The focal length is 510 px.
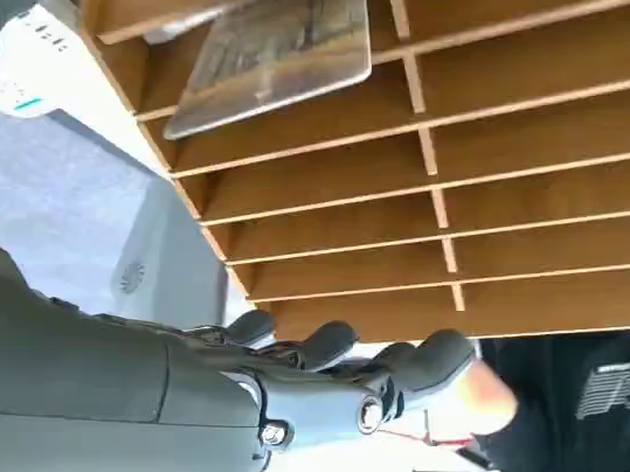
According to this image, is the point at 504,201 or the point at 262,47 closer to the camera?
the point at 262,47

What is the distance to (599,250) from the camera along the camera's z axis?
19.2 centimetres

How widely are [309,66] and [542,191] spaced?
111mm

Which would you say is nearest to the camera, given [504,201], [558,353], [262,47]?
[262,47]

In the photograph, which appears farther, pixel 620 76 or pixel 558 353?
pixel 558 353

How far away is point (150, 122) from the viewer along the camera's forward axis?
6.95 inches

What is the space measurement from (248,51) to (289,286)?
0.122m

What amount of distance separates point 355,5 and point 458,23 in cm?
3.0

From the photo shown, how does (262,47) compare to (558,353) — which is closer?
(262,47)

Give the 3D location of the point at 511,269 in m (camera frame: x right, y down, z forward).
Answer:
(0.078, 0.013, 0.201)

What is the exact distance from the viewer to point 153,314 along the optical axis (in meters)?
1.340

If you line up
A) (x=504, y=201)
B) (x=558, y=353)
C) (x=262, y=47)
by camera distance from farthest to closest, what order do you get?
(x=558, y=353)
(x=504, y=201)
(x=262, y=47)

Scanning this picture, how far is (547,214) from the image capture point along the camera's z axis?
0.182 m

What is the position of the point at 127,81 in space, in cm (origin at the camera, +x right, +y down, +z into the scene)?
(-6.3, -5.2, 17.0)

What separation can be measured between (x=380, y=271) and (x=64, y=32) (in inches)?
6.67

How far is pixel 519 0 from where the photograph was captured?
0.135 meters

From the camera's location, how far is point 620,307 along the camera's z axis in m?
0.208

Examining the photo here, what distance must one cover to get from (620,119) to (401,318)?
122 mm

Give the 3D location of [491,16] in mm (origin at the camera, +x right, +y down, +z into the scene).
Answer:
(48, -60, 136)

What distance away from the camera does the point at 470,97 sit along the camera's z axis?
0.155 m

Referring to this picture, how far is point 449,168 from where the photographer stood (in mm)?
176

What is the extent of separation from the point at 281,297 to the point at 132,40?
0.124 m

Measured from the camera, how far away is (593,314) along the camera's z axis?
212 mm
